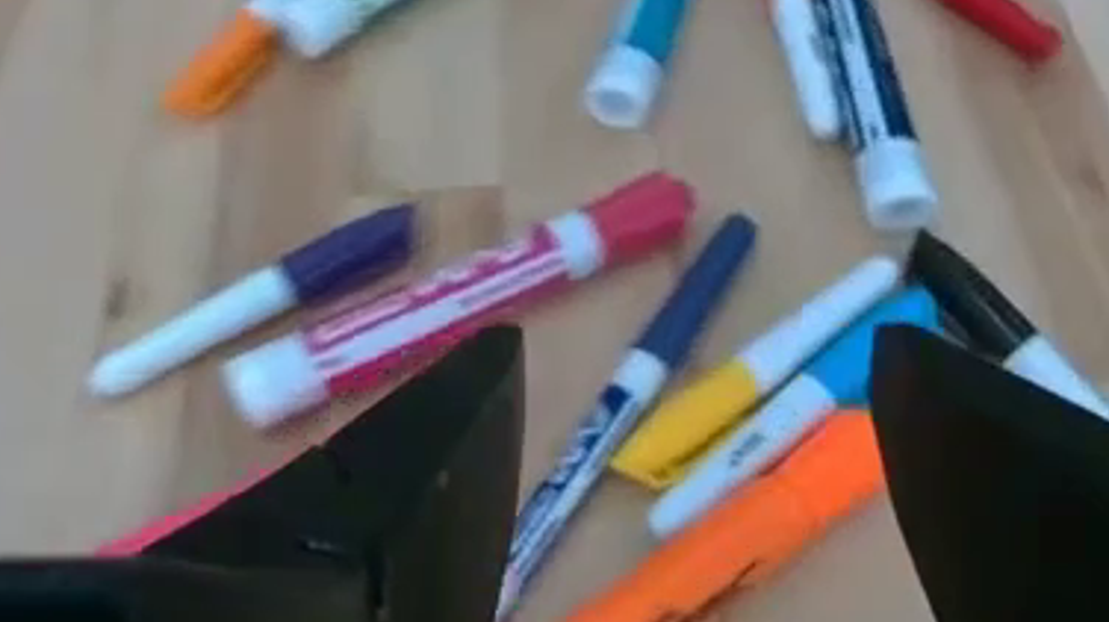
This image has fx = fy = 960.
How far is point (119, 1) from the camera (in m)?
0.309
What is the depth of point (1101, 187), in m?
0.263
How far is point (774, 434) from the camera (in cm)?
21.6
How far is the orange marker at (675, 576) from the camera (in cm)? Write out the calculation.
True size ≈ 1.5 cm
Endpoints: (658, 553), (703, 614)
Size in pixels = sqrt((703 - 658)^2 + (614 - 553)^2) = 76 px
Depth = focal length * true size / size in pixels = 960 * 1.5 / 76 = 18.9 cm
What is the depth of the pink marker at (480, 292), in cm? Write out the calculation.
True size ≈ 12.1 cm
Endpoints: (233, 402), (691, 199)
Size in pixels = sqrt((691 - 233)^2 + (402 - 199)^2) = 501 px
Depth = focal length * true size / size in pixels = 960 * 12.1 / 501 = 23.2 cm
